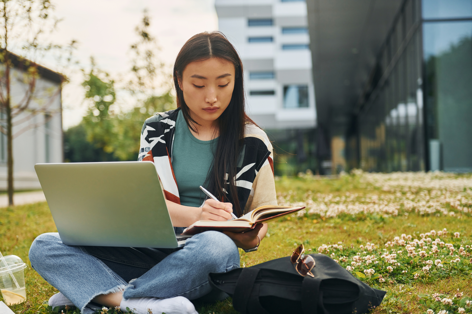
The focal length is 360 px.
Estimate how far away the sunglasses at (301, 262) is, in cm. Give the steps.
Endpoints: (294, 250), (314, 276)
Real size ≈ 14.1 cm
Apparent size = √((314 − 294)² + (276 − 250)²) = 33 px
Depth = focal length × real size / apparent size = 360 × 14.1 / 33 = 153.8 cm
